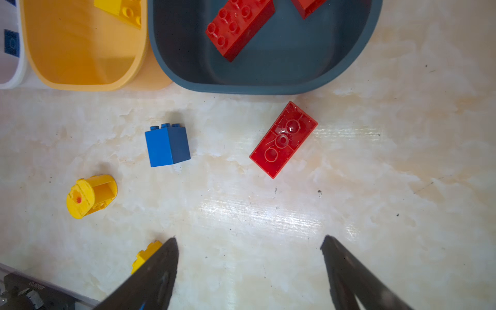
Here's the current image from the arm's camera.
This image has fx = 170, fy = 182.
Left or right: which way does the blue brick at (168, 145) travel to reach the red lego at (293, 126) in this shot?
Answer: right
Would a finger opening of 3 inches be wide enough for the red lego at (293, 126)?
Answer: yes
